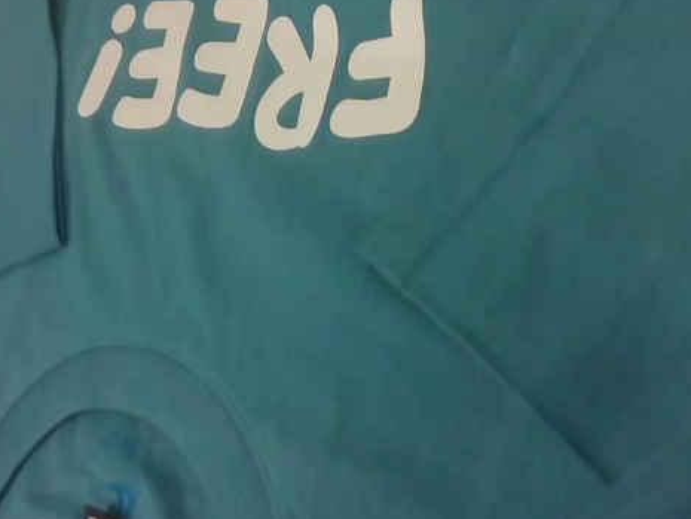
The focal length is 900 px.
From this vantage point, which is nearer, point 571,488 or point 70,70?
point 571,488

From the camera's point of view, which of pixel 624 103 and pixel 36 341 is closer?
pixel 624 103

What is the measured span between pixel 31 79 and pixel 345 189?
0.197 m

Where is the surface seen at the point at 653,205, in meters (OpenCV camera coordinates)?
(0.077, -0.013, 0.228)

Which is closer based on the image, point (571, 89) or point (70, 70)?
point (571, 89)

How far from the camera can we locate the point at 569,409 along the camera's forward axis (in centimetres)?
22.9

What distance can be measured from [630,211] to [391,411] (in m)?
0.086

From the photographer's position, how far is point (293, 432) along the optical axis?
0.918 feet

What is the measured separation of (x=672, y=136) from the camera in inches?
8.99

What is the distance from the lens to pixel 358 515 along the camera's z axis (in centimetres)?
25.9

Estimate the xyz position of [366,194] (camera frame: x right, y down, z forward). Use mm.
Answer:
(7, -21, 283)

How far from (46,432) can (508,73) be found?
8.77 inches

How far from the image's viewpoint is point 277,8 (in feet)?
1.073

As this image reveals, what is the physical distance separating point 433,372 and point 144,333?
12.5 cm

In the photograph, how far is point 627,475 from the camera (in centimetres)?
21.8

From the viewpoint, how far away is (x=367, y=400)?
0.872 feet

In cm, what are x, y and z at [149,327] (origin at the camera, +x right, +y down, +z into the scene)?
(-7.2, 2.5, 33.1)

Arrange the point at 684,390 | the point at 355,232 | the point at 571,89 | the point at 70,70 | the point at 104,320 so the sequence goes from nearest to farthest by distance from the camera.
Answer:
the point at 684,390, the point at 571,89, the point at 355,232, the point at 104,320, the point at 70,70

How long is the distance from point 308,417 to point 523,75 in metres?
0.120

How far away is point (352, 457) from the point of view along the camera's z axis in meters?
0.265

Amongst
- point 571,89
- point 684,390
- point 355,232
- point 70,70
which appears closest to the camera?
point 684,390

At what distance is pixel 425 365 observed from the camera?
0.257 m

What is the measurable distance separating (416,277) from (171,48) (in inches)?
6.24
